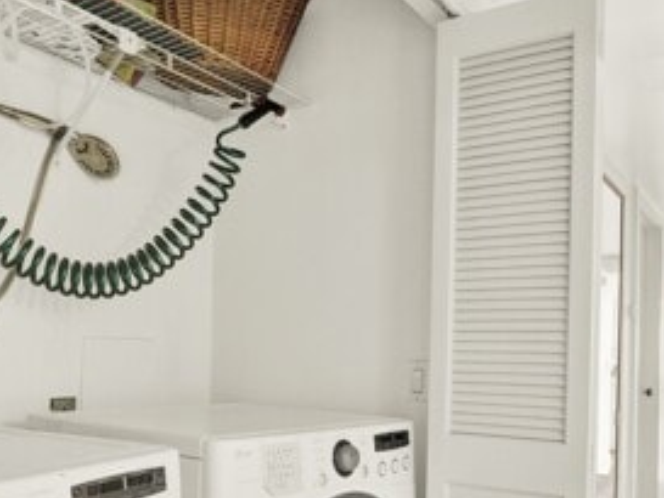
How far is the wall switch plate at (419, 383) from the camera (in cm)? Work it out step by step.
Opposite edges: (420, 358), (417, 402)
Physical span ~ 12.1 cm
Span in pixels = sqrt((420 - 417)**2 + (402 - 358)**2) = 44 px
Focal length ~ 660 px
Distance = focal length * physical span / span in pixels = 660 * 12.1 / 44 = 181.5 cm
